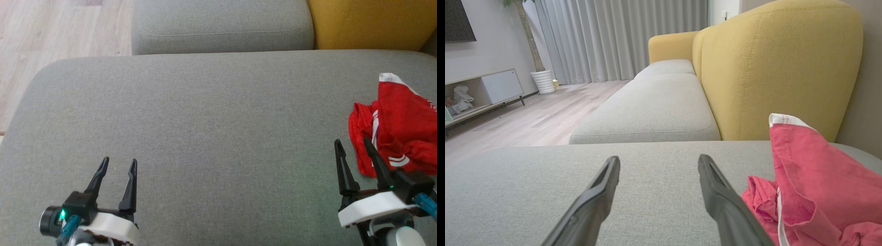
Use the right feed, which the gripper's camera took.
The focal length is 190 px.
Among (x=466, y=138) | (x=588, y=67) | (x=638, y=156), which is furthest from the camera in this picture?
(x=588, y=67)

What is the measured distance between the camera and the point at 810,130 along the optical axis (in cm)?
23.6

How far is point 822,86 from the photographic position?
50.7cm

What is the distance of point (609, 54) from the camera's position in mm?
3784

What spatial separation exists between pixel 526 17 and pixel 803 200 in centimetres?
406.7

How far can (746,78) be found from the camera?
537 millimetres

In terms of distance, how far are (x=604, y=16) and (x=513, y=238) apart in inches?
155.92

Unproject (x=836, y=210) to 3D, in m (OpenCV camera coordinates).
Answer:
(0.160, 0.080, 0.171)

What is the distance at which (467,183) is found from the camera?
384 millimetres

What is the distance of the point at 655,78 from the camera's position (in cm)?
139.5

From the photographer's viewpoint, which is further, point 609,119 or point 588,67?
point 588,67

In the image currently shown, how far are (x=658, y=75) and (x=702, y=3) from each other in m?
2.453

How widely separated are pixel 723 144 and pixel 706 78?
0.784 metres

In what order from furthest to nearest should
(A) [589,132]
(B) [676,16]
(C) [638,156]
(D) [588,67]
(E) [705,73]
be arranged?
1. (D) [588,67]
2. (B) [676,16]
3. (E) [705,73]
4. (A) [589,132]
5. (C) [638,156]

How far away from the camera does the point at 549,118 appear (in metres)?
2.017

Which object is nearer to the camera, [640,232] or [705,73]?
[640,232]

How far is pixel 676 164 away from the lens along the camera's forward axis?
380mm

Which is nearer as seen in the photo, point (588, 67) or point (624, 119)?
point (624, 119)

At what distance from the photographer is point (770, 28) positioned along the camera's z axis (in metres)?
0.491

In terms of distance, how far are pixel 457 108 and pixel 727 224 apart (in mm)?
2931

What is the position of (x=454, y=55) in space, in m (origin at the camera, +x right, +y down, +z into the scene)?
(-2.394, -0.792, 2.127)

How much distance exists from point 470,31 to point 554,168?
3.065 m

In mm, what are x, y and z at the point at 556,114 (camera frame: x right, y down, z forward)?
(-1187, -93, 2136)
